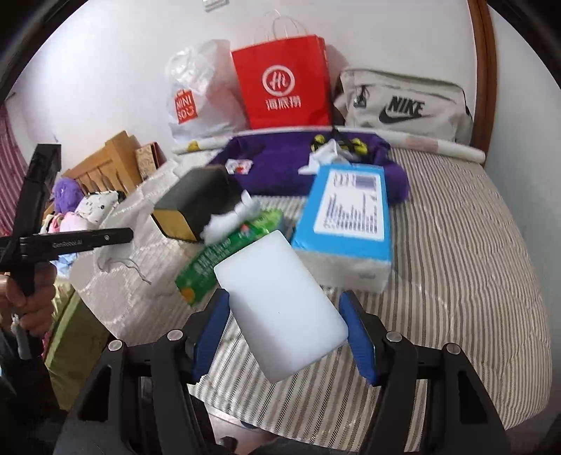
After rotating the photo 90 degrees clockwise, is the green sachet @ [195, 280] higher or lower than the blue tissue pack? Higher
If the photo were rotated 180 degrees, which side of the blue tissue pack would the green sachet @ [195, 280] be on, left or right? Right
